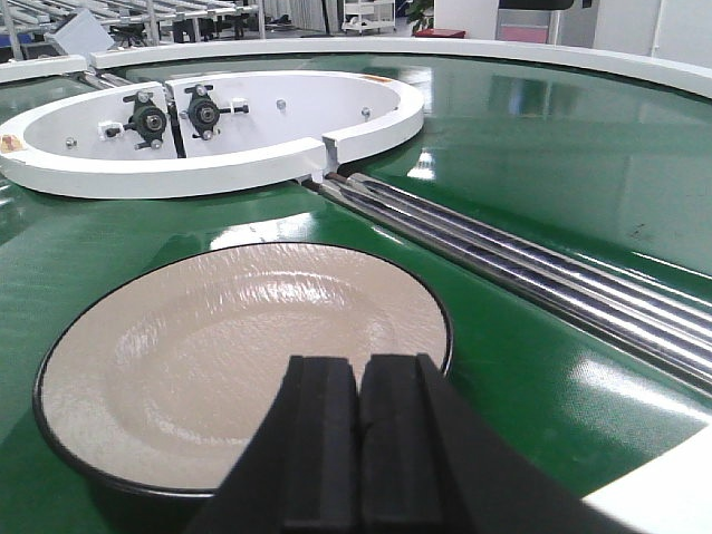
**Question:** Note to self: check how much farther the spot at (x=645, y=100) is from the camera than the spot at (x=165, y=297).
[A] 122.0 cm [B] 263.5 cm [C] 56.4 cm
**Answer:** C

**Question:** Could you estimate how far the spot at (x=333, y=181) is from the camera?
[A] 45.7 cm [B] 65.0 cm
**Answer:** B

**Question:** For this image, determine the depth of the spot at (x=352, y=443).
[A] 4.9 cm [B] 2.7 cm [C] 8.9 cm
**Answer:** C

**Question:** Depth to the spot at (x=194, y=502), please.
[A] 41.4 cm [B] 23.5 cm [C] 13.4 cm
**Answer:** B

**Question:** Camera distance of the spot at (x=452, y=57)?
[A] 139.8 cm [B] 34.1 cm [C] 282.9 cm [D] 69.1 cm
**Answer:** A

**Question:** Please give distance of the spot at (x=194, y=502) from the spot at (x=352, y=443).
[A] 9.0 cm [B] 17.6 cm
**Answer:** B

